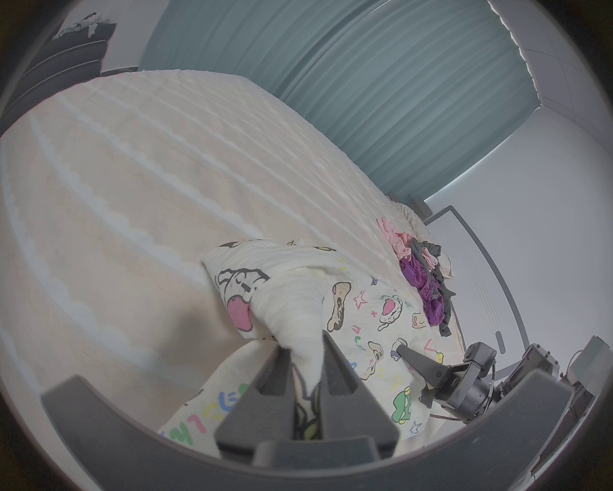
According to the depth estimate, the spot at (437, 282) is 66 centimeters from the camera.
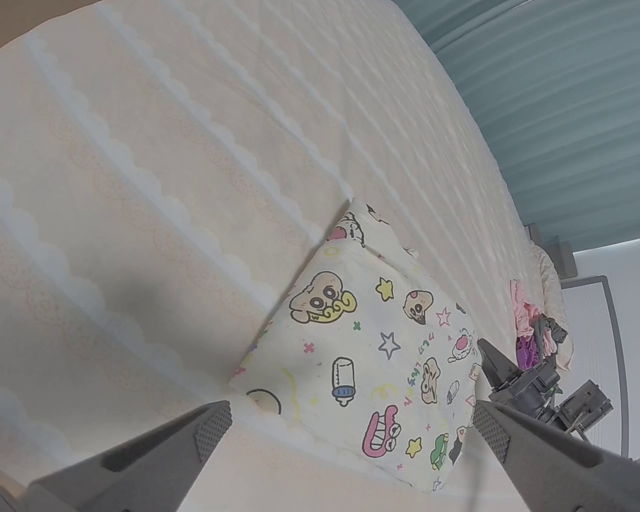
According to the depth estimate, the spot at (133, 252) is 14 centimeters from the camera.
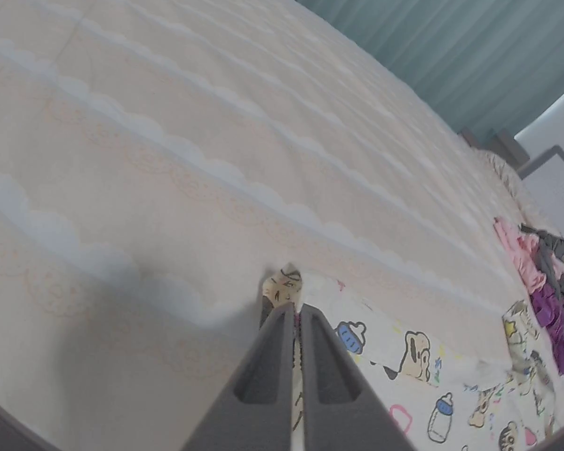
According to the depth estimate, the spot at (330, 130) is 24 centimeters from the camera.
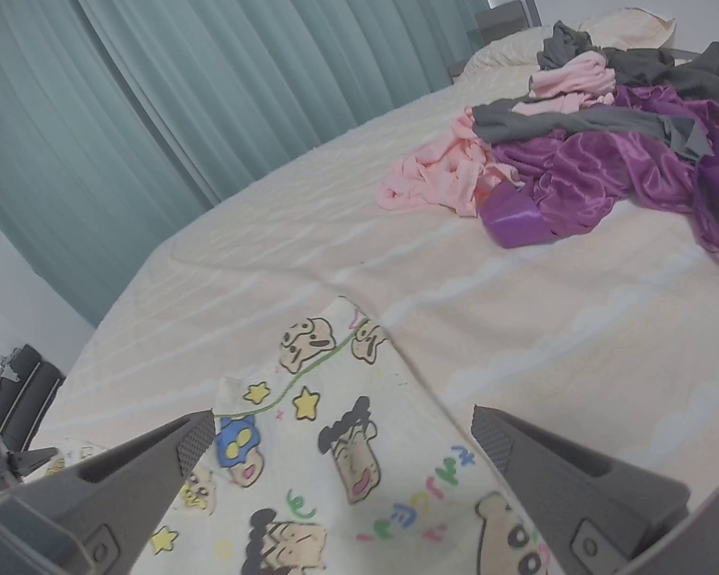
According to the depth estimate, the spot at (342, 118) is 121 centimeters from the camera.
